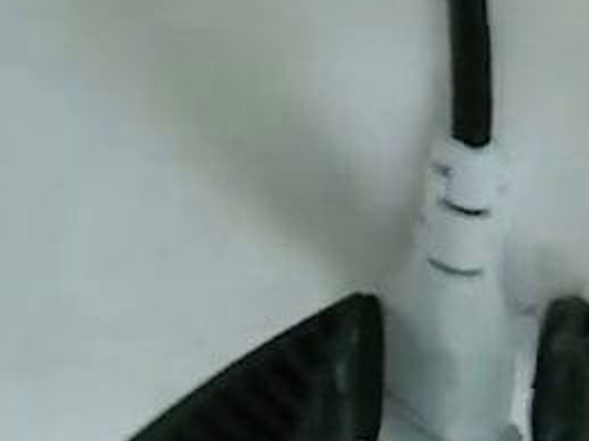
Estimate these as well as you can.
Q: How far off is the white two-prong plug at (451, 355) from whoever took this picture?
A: Its depth is about 11.8 cm.
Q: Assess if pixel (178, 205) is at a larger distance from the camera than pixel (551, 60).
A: Yes.
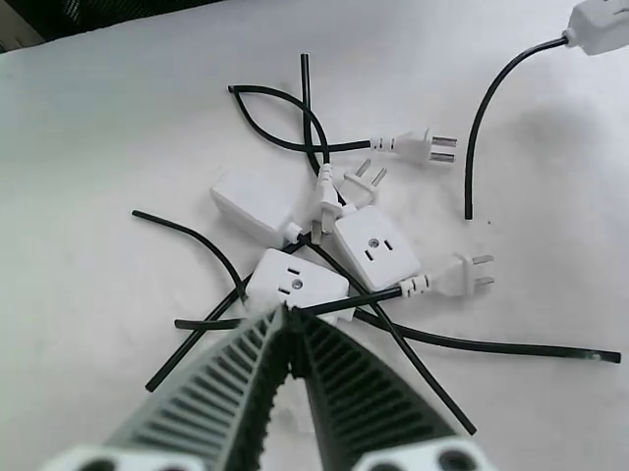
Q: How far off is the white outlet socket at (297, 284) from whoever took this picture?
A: Its depth is about 21.7 cm.
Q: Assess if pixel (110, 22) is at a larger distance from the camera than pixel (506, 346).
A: Yes.
